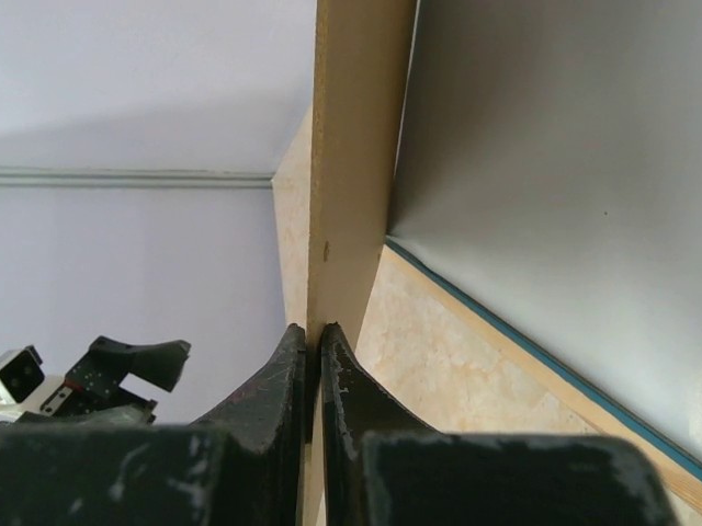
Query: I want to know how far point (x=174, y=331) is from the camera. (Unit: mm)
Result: 958
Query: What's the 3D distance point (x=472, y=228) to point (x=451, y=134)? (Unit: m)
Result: 0.088
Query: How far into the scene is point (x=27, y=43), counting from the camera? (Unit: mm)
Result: 599
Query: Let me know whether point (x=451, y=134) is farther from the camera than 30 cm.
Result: Yep
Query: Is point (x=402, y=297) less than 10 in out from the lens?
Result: Nope
